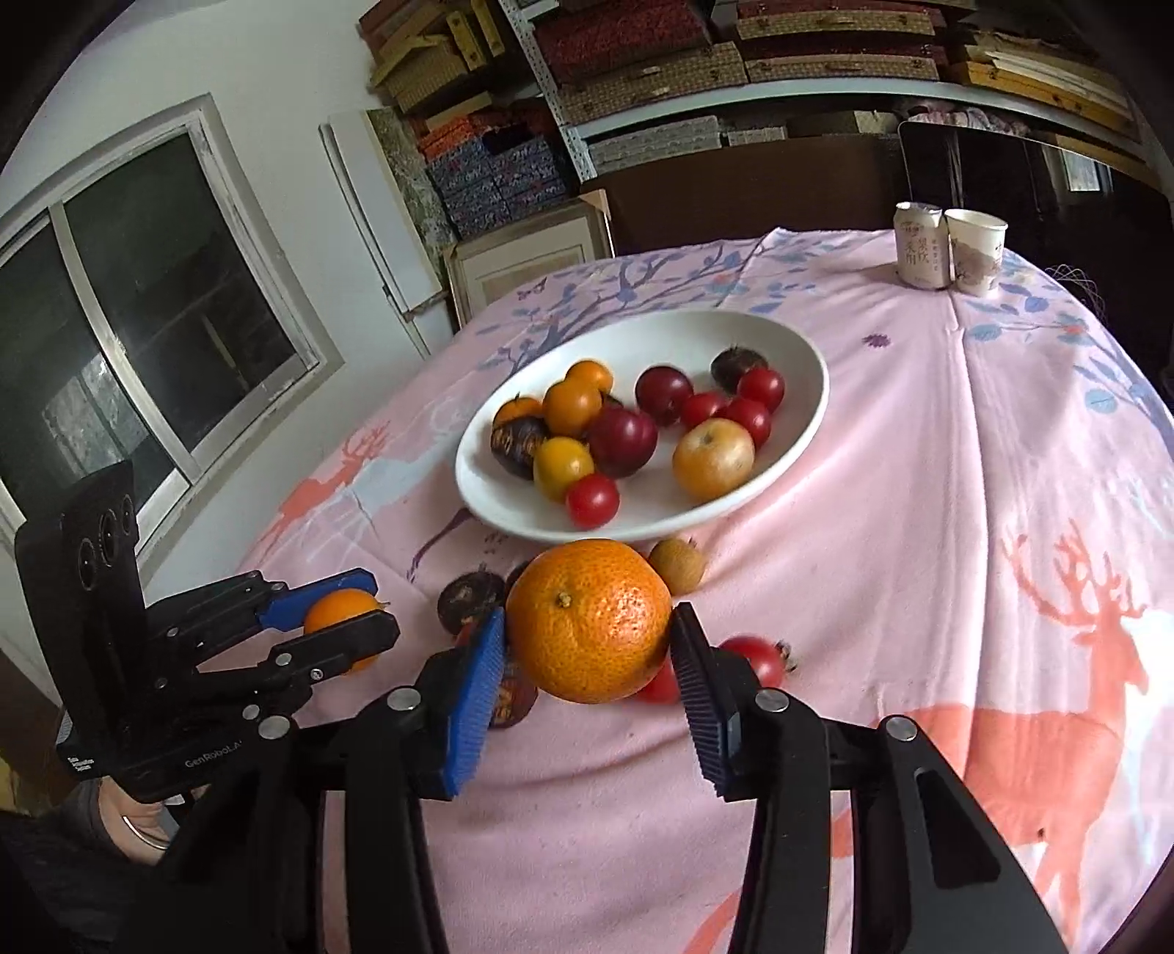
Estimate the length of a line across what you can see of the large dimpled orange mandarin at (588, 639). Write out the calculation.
Actual size ≈ 4.6 cm
Edge pixels: (588, 540), (588, 702)
Size in the image = 702 − 540 = 162 px
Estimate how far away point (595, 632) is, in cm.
11.1
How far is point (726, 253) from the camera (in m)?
0.548
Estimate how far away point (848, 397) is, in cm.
26.6
